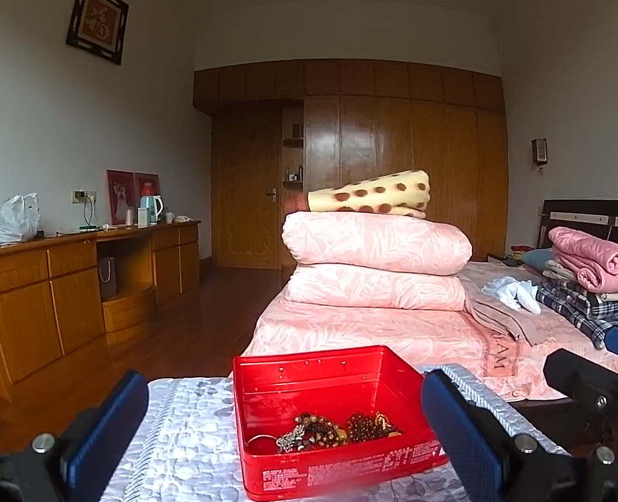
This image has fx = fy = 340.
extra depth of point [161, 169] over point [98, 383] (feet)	5.9
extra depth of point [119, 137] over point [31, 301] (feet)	4.1
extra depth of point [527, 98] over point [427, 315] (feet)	5.2
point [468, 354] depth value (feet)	2.8
